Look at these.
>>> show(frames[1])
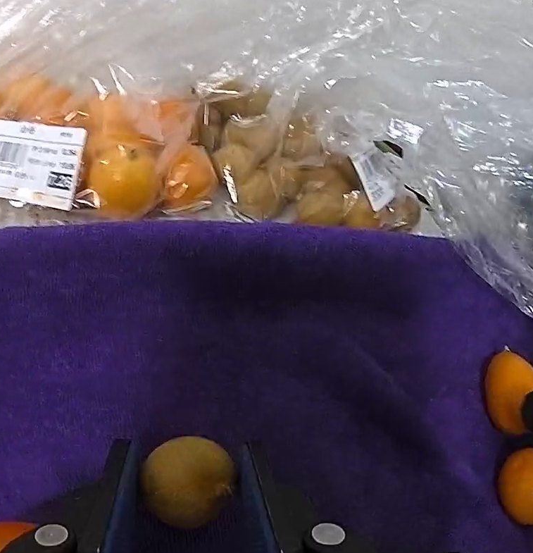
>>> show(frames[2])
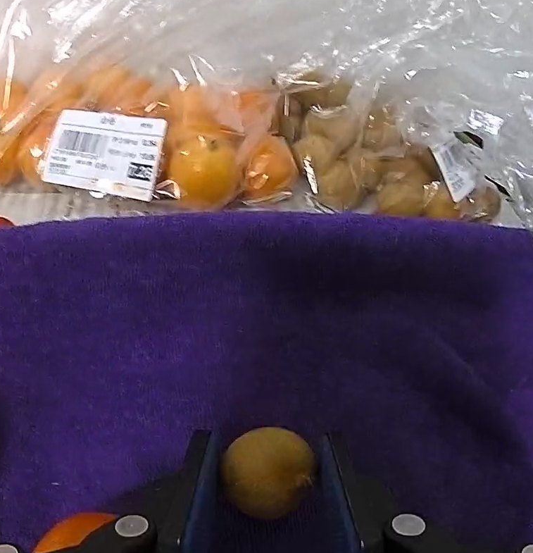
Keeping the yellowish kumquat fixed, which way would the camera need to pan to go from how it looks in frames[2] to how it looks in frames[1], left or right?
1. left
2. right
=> 2.
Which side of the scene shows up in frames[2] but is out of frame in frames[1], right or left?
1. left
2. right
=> 1.
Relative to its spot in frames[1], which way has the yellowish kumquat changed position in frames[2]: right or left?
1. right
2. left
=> 1.
